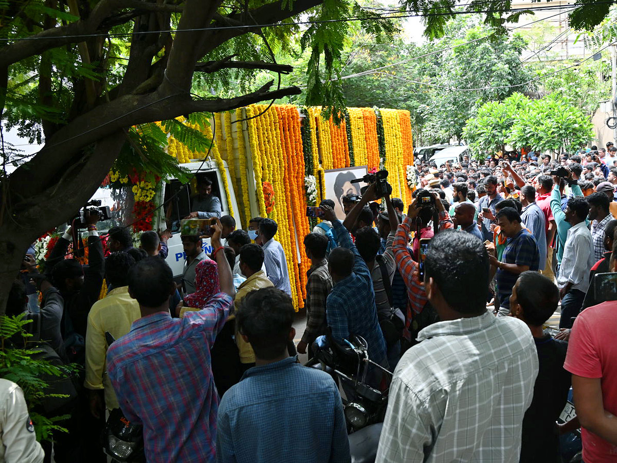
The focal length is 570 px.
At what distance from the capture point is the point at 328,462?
7.72 feet

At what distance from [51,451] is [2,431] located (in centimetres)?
213

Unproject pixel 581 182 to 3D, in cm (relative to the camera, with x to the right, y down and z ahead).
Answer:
(458, -82, 959)

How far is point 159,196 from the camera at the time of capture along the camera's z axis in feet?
24.8

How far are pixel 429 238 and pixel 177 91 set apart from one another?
2702 millimetres

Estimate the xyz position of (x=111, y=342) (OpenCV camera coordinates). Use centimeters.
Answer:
(-125, 71, 363)

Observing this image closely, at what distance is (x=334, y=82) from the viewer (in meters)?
4.63

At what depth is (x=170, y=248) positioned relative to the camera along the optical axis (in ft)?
25.5

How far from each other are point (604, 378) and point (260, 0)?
3496mm

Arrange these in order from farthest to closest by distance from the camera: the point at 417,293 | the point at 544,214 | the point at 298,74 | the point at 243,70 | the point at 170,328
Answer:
1. the point at 298,74
2. the point at 544,214
3. the point at 243,70
4. the point at 417,293
5. the point at 170,328

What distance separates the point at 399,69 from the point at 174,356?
30.2 m

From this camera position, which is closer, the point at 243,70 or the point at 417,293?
the point at 417,293

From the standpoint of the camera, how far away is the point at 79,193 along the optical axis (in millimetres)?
3125

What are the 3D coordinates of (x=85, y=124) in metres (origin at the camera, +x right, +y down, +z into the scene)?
(-1.24, -0.59, 3.17)

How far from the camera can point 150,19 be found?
3.63m

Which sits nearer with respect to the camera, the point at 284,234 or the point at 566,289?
the point at 566,289

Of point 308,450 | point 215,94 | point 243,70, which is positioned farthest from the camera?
point 215,94

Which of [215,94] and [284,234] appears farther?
[284,234]

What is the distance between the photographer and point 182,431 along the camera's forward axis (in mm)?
2793

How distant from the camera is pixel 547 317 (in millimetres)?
2852

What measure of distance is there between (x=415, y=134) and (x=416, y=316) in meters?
35.8

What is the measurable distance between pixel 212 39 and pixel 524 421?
2697 millimetres

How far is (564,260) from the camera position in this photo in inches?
235
